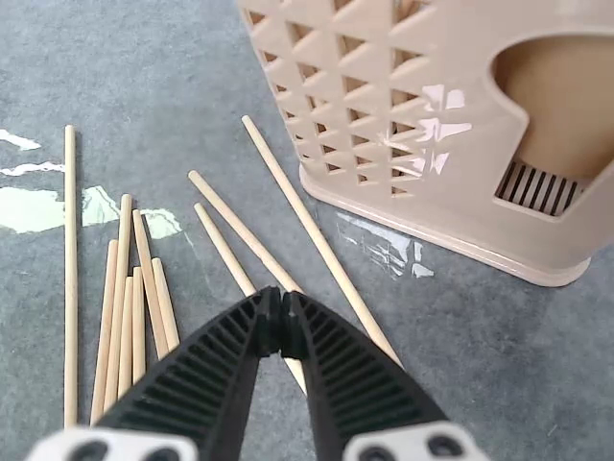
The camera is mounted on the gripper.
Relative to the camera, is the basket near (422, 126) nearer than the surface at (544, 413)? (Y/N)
Y.
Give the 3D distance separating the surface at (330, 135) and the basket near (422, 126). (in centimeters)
About 4.4 cm.
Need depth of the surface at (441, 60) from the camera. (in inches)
About 4.2 in.
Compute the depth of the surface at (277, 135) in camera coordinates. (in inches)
About 9.7 in.
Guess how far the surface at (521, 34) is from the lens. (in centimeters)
About 8.9 cm.
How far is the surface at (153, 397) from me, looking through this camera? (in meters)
About 0.085 m.
